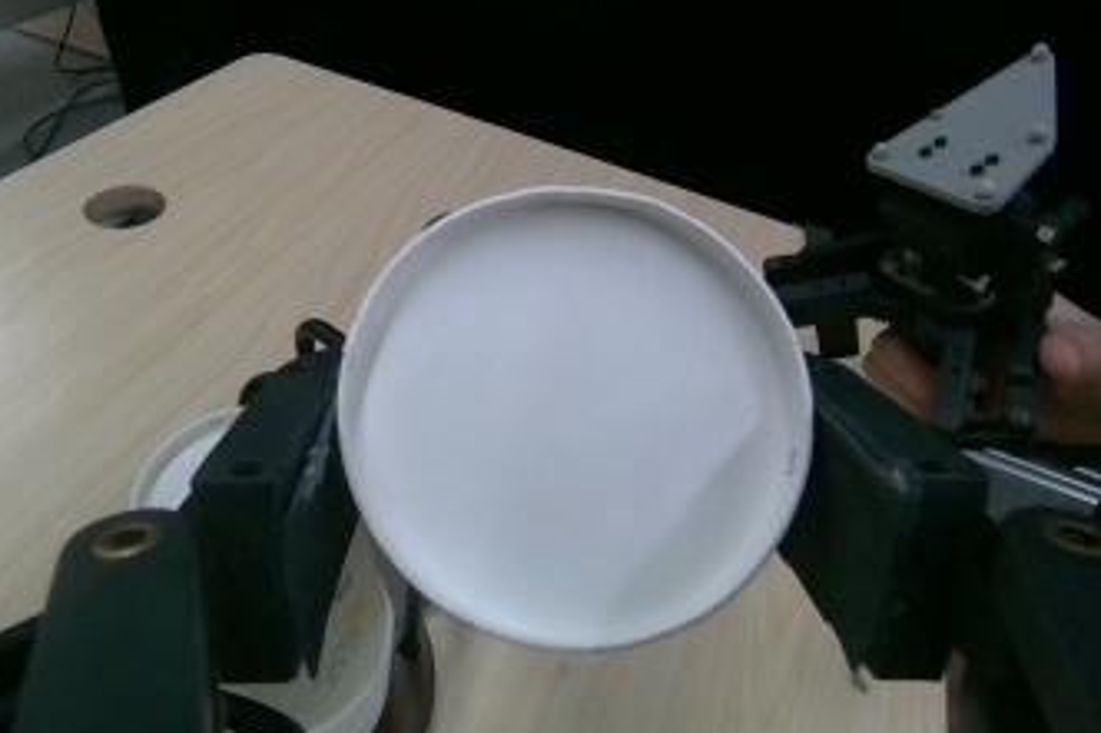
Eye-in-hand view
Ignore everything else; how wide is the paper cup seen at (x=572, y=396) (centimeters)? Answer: I'd put it at 5.2 centimeters.
